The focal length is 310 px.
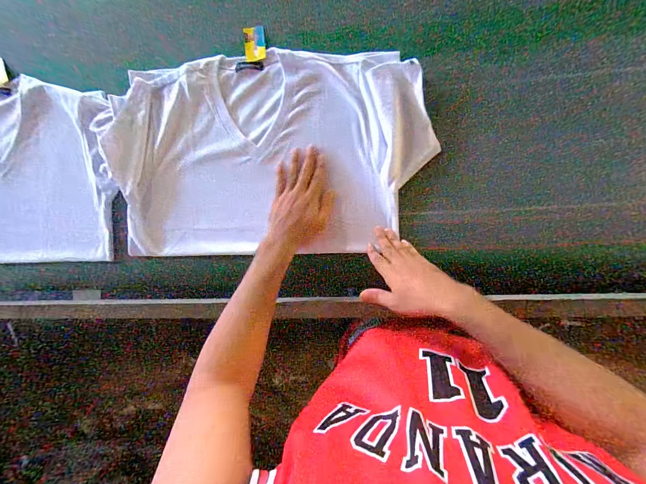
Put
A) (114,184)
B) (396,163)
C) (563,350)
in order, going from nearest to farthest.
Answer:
(563,350) → (396,163) → (114,184)

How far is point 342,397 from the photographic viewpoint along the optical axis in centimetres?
35.2

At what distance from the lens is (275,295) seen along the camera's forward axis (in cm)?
50.4

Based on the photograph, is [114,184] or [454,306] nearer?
[454,306]

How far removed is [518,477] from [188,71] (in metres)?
0.717

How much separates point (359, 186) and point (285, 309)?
251 mm

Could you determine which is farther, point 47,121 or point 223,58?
point 47,121

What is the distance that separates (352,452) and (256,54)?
625 mm

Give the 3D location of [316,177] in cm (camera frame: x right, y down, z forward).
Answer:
(-1.1, -11.5, 55.9)

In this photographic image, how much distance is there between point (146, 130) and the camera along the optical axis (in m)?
0.593

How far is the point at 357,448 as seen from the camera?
247 millimetres

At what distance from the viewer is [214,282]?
2.209ft

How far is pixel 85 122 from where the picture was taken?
61.5cm

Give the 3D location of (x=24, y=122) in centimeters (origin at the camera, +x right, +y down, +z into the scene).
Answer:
(-61.8, -24.8, 64.4)

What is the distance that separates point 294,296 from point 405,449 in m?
0.303

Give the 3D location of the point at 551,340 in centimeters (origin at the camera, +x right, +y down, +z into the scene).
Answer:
(27.5, 11.9, 37.4)

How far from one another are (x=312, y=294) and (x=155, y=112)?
456 mm

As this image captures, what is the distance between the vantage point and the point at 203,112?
1.935 ft

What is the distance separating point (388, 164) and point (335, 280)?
0.223m

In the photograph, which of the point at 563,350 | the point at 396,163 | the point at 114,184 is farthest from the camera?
the point at 114,184

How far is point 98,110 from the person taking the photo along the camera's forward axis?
0.629m

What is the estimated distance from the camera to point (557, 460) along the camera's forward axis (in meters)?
0.236

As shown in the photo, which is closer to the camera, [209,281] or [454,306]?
[454,306]
